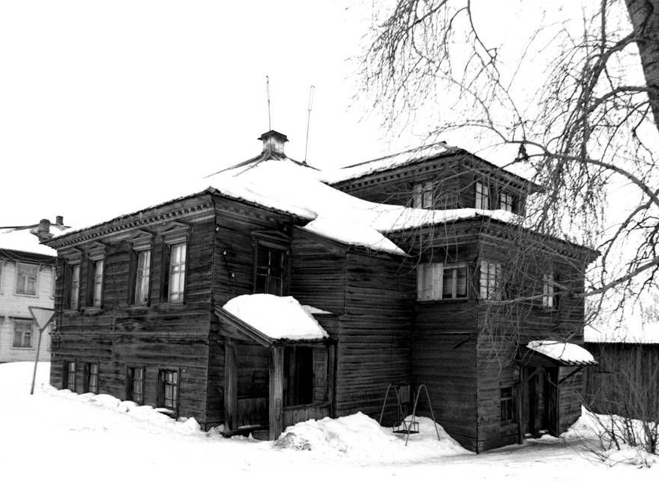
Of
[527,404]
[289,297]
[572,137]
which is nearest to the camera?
[572,137]

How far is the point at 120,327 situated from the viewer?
19.6m

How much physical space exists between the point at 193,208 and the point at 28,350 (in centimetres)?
2781

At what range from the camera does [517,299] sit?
8.46m

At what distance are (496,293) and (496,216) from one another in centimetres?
672

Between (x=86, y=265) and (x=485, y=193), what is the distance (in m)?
15.5

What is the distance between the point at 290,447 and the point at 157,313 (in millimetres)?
6912

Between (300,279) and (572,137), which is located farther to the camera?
(300,279)

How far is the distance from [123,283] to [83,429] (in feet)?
27.0

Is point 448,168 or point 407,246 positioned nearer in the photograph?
point 448,168

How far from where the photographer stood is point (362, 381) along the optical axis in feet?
55.3

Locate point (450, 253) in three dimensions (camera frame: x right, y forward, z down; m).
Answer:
(3.84, 17.85, 0.20)

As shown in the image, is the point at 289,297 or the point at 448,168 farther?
the point at 289,297

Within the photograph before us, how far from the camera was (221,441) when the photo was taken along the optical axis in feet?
46.3

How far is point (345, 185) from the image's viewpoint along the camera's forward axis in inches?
891

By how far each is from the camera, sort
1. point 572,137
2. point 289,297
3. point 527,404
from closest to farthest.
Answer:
point 572,137
point 289,297
point 527,404

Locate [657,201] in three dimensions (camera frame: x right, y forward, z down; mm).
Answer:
(4553, 7757, -632)

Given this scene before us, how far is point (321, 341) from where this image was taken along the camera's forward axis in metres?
15.1

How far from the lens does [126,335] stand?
63.1 feet

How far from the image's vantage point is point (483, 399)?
54.3 ft

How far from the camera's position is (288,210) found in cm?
1765

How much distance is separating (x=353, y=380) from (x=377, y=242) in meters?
4.23

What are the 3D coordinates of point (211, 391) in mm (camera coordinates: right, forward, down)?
(-3242, 15589, 3958)
